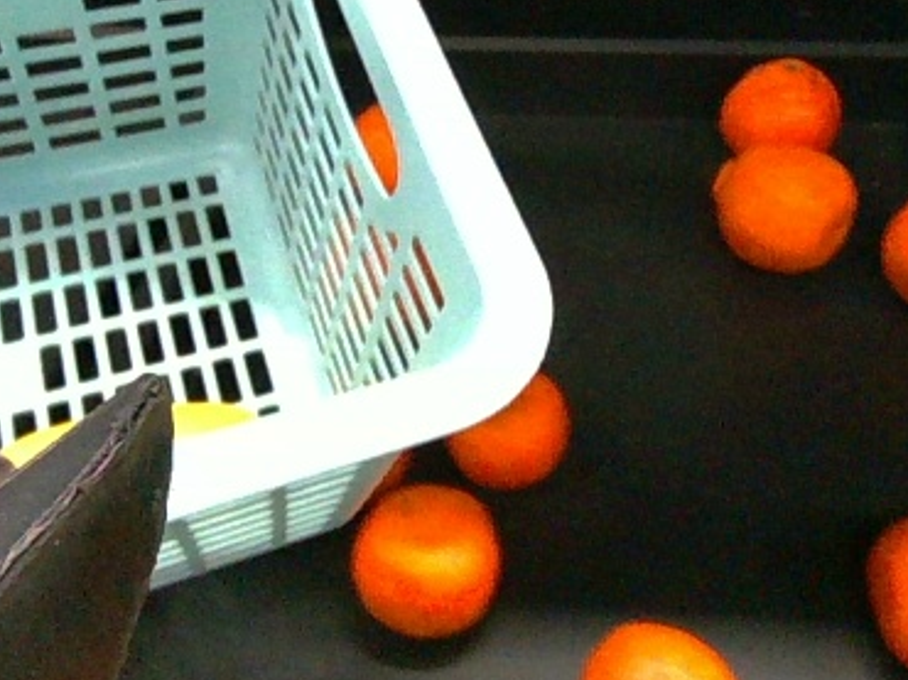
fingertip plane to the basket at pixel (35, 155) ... 33 cm.
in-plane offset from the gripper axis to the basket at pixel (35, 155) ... Left: 22 cm; down: 14 cm.
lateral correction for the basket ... Left: 22 cm.
